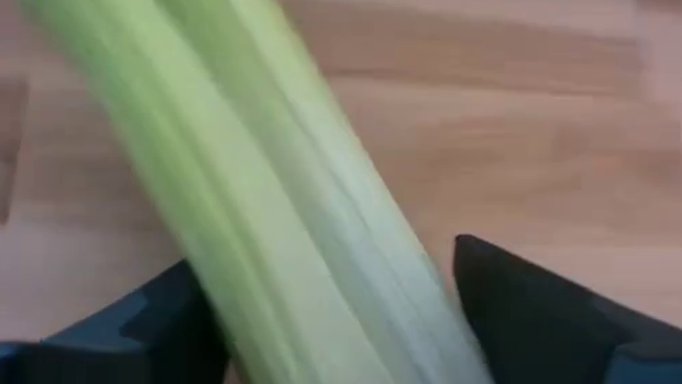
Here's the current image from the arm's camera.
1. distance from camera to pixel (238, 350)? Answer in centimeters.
8.0 centimeters.
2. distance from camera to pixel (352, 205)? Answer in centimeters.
8.8 centimeters.
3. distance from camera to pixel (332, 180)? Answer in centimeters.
8.8 centimeters.
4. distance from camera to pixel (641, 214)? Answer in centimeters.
14.1 centimeters.
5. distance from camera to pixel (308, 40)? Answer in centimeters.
13.0 centimeters.
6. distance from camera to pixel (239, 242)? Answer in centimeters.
8.1 centimeters.
